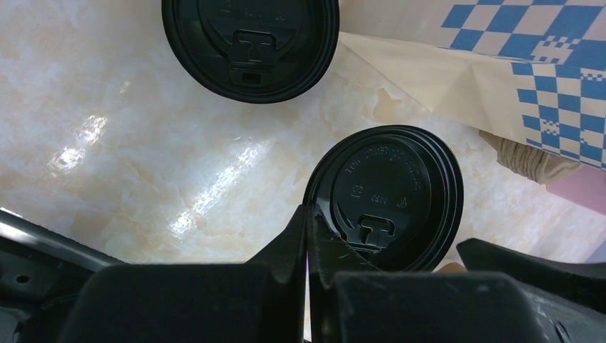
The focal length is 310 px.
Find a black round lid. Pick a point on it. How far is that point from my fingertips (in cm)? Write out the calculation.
Where the fingertips would meet: at (308, 211), depth ≈ 14.9 cm
Black round lid: at (253, 46), depth ≈ 17.0 cm
Forward = object depth − fingertip depth = 17.0 − 14.9 = 2.1 cm
Right of the fingertips ≈ -3.0 cm
Down from the fingertips ≈ -8.8 cm
Straight-line distance = √(forward² + right² + down²) = √(2.1² + (-3.0)² + (-8.8)²) = 9.5 cm
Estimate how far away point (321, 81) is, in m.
0.25
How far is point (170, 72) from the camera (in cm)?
19.9
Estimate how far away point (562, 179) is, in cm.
46.3
